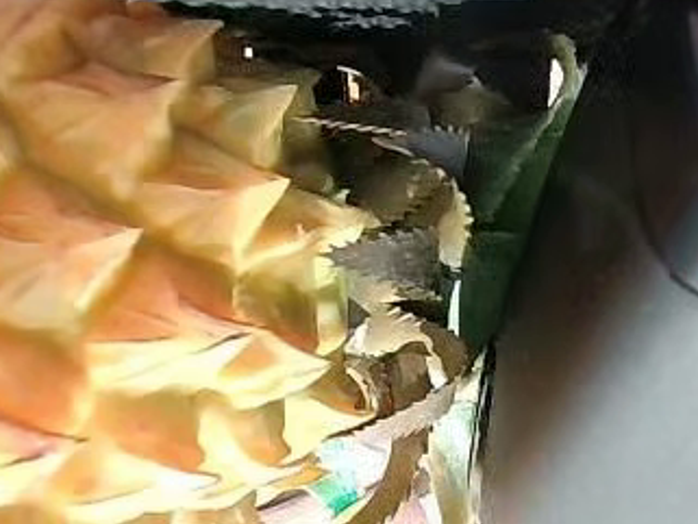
- viewer distance to the surface at x=351, y=296: 3.3in.
- sensor-to-surface at x=570, y=194 distance: 2.5in.
- the surface at x=636, y=477 distance from viewpoint: 2.8in.
- measured depth of the surface at x=159, y=372: 3.5in.
- the surface at x=533, y=390 depth: 3.0in.
- the surface at x=596, y=377 depth estimate: 2.6in.
